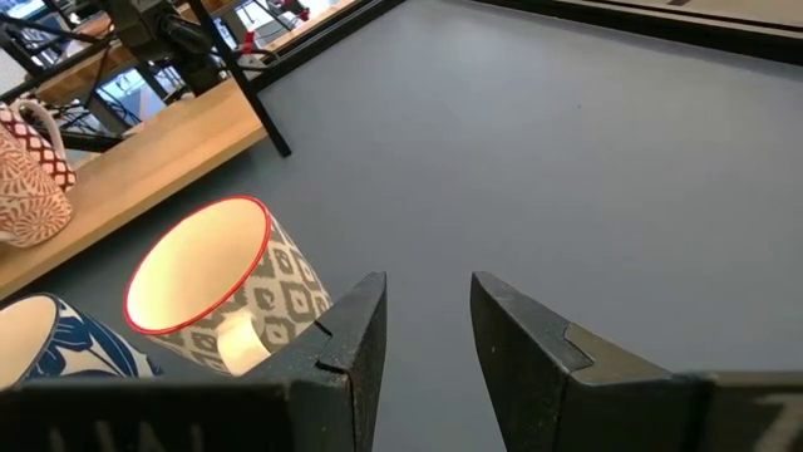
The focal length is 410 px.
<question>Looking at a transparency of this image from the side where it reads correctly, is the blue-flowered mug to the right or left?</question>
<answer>Left</answer>
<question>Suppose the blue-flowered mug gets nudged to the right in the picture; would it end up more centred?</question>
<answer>Yes</answer>
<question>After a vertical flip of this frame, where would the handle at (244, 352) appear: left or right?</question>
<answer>Left</answer>
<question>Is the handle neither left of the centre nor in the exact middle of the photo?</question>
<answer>No</answer>
